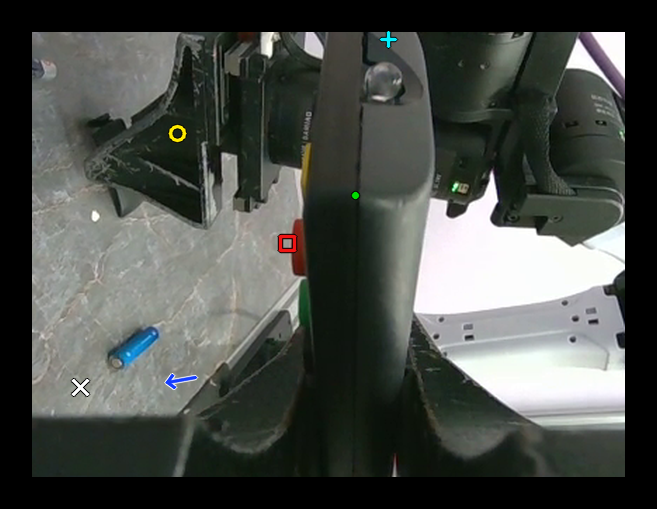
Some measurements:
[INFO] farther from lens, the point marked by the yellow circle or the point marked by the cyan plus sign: the point marked by the yellow circle
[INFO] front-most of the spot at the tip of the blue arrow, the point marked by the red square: the spot at the tip of the blue arrow
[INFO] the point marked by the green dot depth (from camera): 5.8 centimeters
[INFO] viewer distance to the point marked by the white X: 30.0 centimeters
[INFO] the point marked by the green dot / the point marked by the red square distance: 65.3 centimeters
